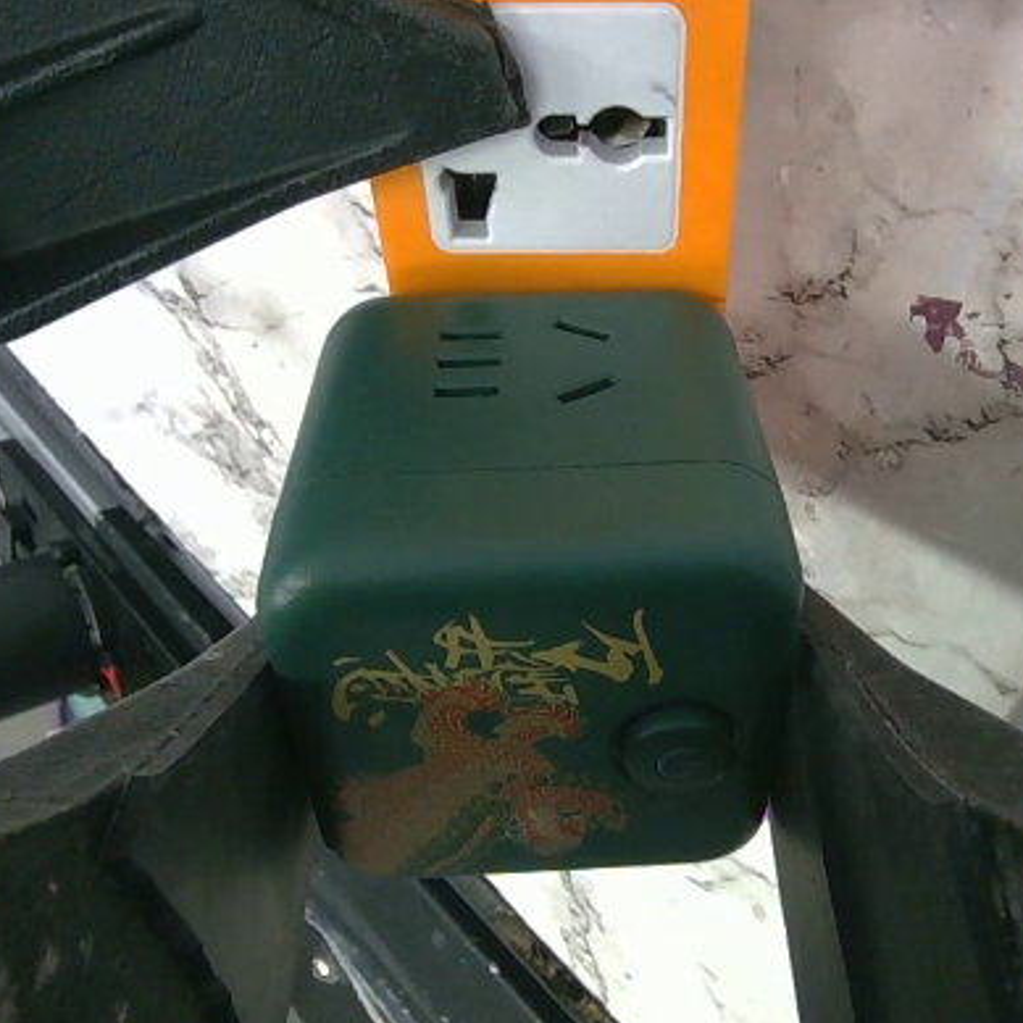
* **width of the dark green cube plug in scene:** 55 millimeters.
